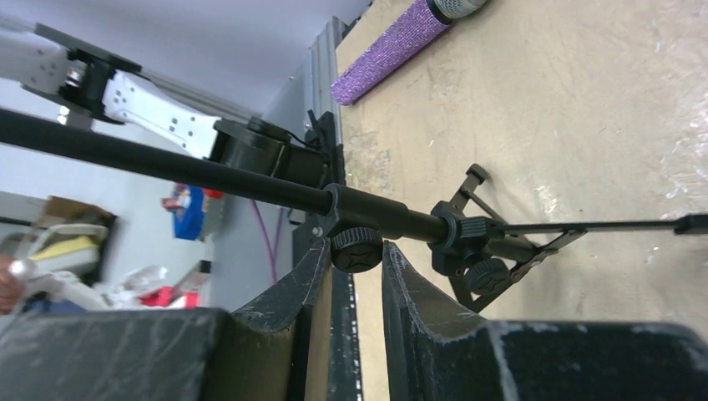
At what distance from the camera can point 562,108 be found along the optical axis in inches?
10.36

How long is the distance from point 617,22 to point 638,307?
0.19 metres

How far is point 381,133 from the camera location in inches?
17.25

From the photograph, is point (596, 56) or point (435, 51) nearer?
point (596, 56)

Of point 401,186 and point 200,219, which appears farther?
point 200,219

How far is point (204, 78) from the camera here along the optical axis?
698 mm

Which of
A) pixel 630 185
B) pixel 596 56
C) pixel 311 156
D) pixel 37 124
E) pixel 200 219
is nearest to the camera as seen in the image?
pixel 37 124

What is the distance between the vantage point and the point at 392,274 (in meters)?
0.11

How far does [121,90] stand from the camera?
0.47 m

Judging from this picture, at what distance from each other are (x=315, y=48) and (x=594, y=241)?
1.865 feet

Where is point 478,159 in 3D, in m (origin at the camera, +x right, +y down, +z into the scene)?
(0.102, -0.039, 0.313)

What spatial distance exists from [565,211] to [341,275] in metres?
0.26

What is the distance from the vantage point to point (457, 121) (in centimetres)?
34.3

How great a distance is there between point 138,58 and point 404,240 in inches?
23.75

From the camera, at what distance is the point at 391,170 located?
40.5 cm

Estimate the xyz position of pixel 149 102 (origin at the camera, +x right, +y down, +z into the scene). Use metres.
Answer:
(-0.264, -0.129, 0.449)

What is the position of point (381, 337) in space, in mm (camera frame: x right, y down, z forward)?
(20, 131, 358)

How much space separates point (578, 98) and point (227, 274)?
678mm

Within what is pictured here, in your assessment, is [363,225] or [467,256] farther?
[467,256]

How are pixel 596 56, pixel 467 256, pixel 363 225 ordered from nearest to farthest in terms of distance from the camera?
pixel 363 225 < pixel 467 256 < pixel 596 56

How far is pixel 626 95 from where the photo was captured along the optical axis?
0.23m

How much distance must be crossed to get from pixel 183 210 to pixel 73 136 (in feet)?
4.95

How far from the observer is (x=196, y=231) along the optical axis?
147.0cm
